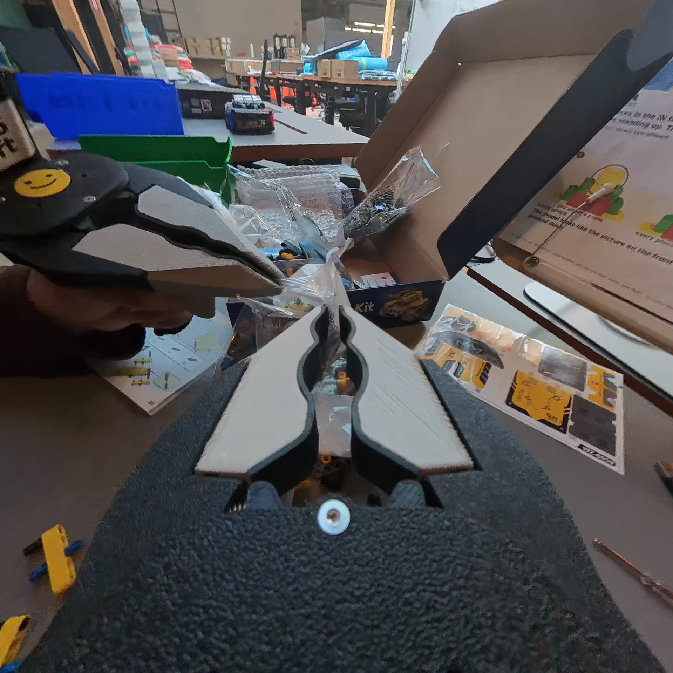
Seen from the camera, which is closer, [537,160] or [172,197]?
[172,197]

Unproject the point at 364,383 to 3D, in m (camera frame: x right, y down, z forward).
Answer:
(0.009, 0.015, 0.091)

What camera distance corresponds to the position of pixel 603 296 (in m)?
0.268

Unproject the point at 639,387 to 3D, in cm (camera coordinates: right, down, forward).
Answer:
(31.6, 5.3, 29.4)

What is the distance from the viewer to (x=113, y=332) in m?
0.236

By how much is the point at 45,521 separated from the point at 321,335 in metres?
0.227

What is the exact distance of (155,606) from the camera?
41mm

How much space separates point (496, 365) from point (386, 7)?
6.916 m

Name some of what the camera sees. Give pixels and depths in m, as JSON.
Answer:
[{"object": "open cardboard box", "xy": [473, 153], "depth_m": 0.344}, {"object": "booklet", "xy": [160, 364], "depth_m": 0.279}, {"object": "bag", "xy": [313, 282], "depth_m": 0.152}, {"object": "sticker sheet", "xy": [528, 389], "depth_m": 0.280}]

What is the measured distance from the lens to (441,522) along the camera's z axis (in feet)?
0.168

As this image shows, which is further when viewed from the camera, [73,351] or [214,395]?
[73,351]

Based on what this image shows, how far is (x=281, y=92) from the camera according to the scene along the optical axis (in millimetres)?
4511

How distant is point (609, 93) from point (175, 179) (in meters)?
0.326

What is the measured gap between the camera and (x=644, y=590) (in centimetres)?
17.3

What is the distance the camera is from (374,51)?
14.908 feet

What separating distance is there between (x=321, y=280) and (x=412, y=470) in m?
0.110

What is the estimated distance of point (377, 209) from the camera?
39.1 centimetres

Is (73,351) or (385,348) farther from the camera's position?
(73,351)
